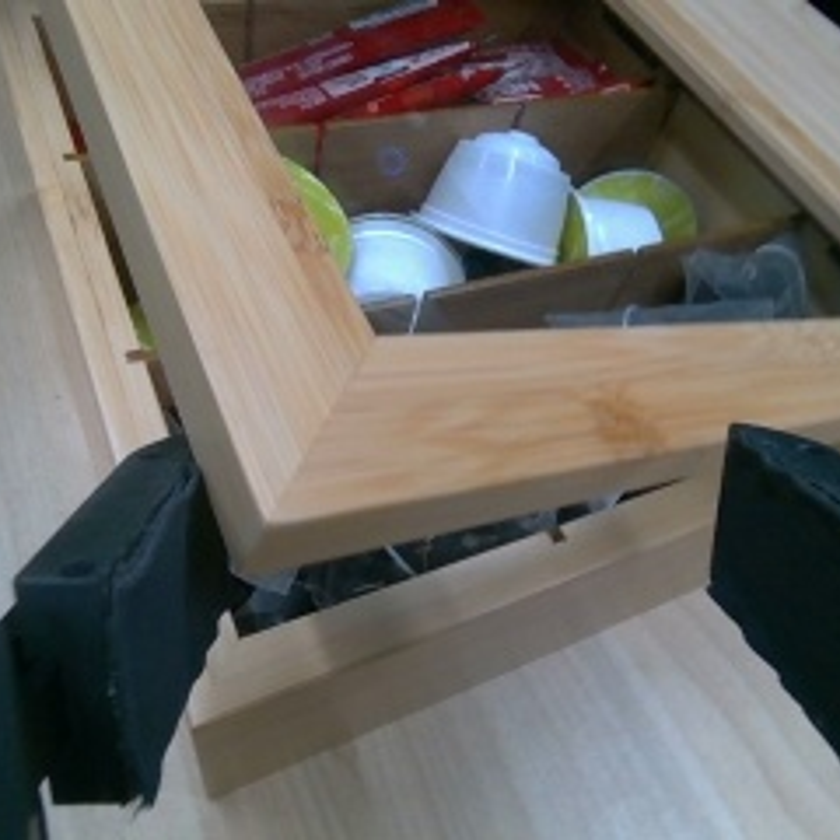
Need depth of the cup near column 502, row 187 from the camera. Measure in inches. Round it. ~9 inches
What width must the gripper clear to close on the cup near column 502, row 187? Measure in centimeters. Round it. ~4 centimeters
